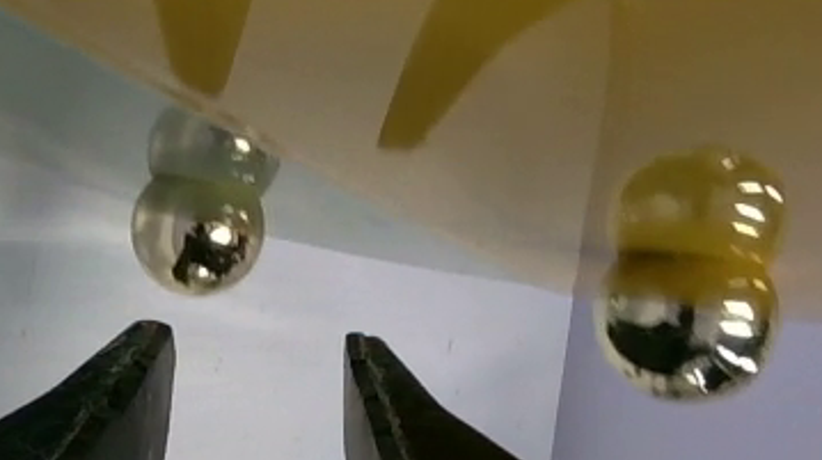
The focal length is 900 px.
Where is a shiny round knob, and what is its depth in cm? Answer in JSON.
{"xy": [193, 230], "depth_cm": 14.9}
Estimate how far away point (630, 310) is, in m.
0.119
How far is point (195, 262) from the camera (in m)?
0.151
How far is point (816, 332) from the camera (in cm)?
66.9
